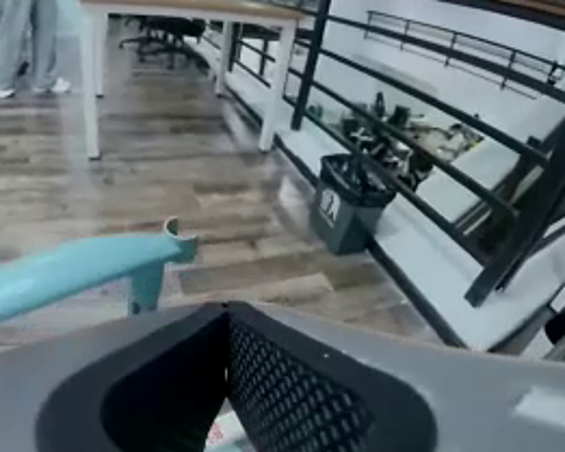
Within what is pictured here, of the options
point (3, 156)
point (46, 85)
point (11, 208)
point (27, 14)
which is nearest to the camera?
point (11, 208)

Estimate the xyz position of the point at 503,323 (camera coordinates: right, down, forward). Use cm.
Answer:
(71.7, 34.4, 102.4)

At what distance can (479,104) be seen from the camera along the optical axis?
5906 millimetres

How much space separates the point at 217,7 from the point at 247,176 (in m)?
0.79

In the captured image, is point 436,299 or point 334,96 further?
point 334,96

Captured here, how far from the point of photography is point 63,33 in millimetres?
3156

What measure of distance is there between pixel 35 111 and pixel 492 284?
7.743 feet

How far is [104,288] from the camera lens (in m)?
0.90

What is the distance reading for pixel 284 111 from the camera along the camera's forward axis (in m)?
2.07

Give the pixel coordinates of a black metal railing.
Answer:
[490, 122]

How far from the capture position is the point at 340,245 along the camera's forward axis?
1234 mm

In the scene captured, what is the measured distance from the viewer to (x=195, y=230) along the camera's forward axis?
118.8 cm

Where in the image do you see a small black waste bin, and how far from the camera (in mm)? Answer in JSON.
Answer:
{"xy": [351, 202], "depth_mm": 1119}

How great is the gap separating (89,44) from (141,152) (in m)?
0.60

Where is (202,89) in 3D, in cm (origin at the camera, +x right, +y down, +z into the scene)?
(-62.2, -106.4, 236.9)

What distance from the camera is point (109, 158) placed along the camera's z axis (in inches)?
54.69

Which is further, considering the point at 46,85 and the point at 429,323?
the point at 46,85

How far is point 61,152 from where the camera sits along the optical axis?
132.4 cm

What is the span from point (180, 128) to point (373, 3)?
830.3cm
